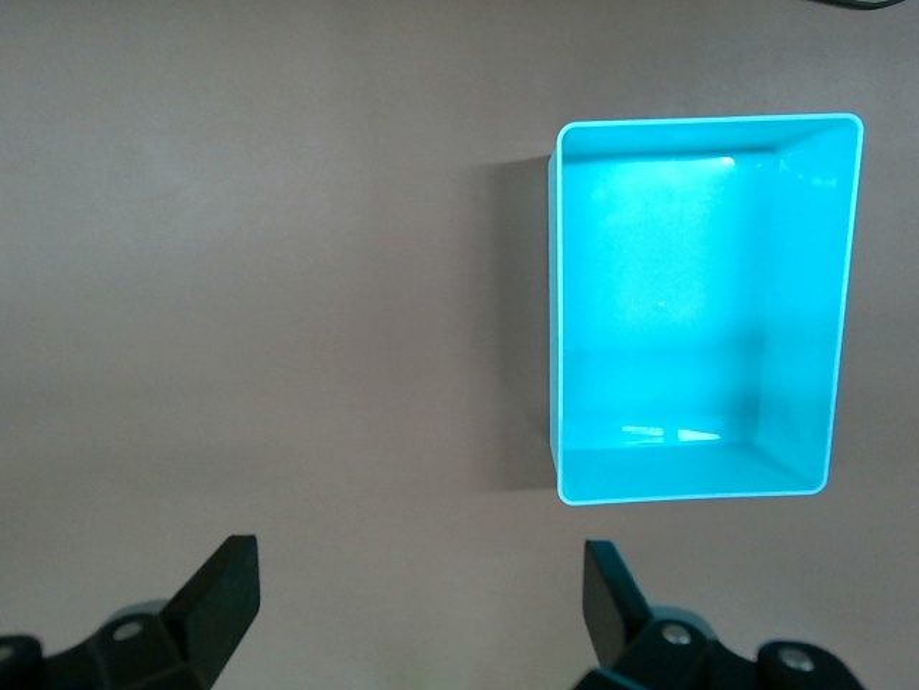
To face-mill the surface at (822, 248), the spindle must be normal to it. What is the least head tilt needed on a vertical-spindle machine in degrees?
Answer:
88°.
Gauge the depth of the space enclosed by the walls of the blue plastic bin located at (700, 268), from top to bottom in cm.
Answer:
10.6 cm.
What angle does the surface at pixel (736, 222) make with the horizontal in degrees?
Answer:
0°.
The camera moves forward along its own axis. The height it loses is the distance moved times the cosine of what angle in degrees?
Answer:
11°.
